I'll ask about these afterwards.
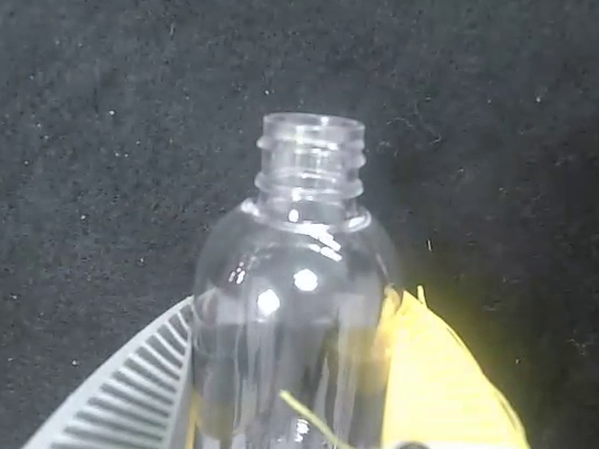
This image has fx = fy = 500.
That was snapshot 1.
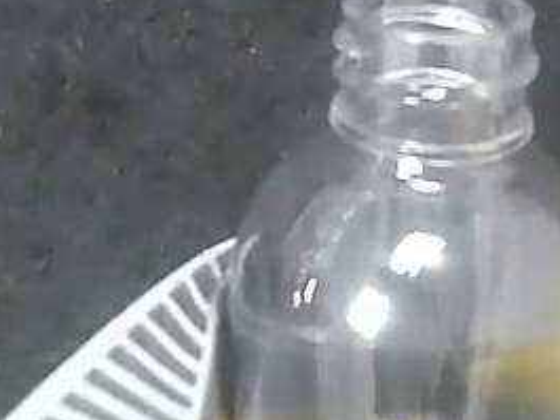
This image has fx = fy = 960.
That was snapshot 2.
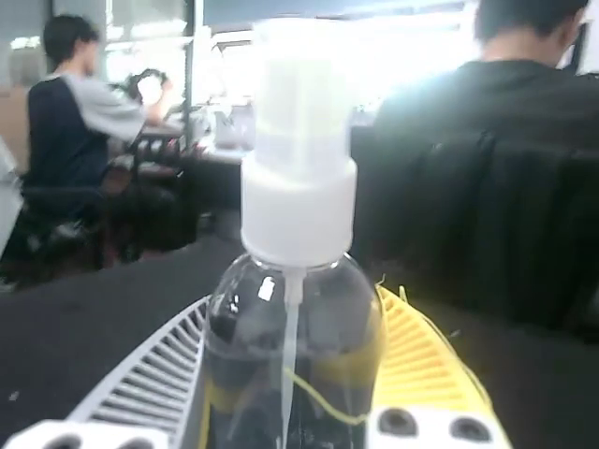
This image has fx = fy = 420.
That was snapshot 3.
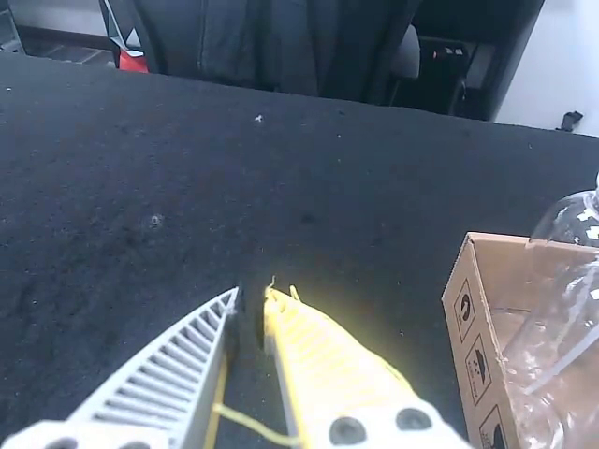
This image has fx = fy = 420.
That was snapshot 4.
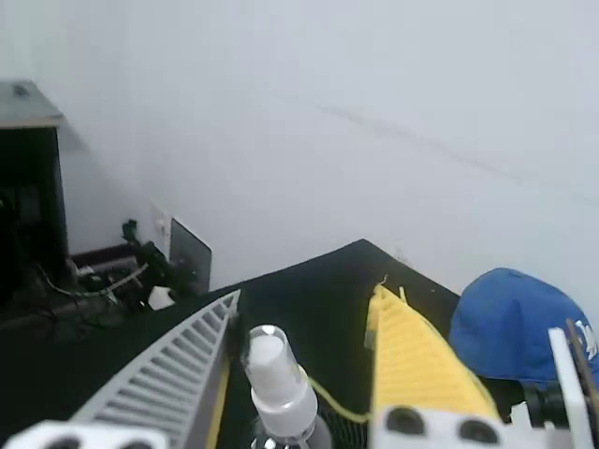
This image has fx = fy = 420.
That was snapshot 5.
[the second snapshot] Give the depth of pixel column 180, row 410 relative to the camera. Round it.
10 centimetres

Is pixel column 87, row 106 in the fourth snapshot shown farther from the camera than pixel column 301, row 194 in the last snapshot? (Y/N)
N

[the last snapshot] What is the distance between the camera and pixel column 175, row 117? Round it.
147 centimetres

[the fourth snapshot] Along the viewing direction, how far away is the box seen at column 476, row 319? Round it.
19 centimetres

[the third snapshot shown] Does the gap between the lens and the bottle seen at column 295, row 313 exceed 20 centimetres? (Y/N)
N

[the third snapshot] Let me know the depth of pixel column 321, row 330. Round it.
9 centimetres

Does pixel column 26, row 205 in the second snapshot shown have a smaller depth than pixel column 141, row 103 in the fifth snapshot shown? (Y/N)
Y

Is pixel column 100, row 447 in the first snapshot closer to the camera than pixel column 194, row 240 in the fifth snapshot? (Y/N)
Y

